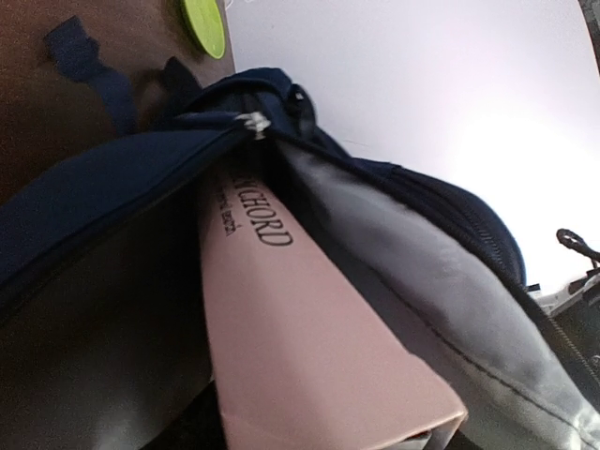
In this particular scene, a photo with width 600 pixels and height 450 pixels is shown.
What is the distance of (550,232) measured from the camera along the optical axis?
0.63 meters

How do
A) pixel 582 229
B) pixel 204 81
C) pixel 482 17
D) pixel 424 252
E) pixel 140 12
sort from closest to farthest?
pixel 424 252
pixel 140 12
pixel 204 81
pixel 482 17
pixel 582 229

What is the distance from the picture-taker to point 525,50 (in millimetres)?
549

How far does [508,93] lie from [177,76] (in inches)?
26.99

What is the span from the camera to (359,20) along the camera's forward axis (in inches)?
22.93

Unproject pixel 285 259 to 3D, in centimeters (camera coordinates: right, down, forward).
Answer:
(-0.6, 0.6, 8.3)

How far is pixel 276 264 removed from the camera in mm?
82

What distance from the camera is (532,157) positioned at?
60.2cm

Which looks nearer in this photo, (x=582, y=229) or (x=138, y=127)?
(x=138, y=127)

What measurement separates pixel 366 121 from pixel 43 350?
0.65 m

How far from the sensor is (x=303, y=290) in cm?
7.4

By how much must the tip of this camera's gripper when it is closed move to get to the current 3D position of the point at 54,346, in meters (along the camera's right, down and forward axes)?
(-0.132, 0.005, 0.027)

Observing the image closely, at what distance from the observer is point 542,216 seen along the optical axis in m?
0.63

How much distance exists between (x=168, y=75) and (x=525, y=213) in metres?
0.76

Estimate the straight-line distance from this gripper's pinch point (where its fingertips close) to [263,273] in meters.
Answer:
0.05

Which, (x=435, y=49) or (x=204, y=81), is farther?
(x=435, y=49)

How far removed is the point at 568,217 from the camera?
618 mm

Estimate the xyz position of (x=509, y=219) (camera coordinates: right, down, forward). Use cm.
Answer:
(47.3, -3.5, 63.8)

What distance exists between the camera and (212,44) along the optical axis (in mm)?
417

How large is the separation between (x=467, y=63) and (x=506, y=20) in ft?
0.62

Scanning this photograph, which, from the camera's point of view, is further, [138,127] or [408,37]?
[408,37]

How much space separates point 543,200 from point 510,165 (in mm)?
130

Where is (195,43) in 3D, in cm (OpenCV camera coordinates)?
(-15.6, -26.6, 36.5)

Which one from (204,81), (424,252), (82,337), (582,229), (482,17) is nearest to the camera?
(424,252)

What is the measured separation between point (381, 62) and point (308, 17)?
0.633ft

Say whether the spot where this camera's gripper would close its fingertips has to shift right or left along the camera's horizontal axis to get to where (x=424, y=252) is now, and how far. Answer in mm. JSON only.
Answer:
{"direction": "right", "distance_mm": 37}
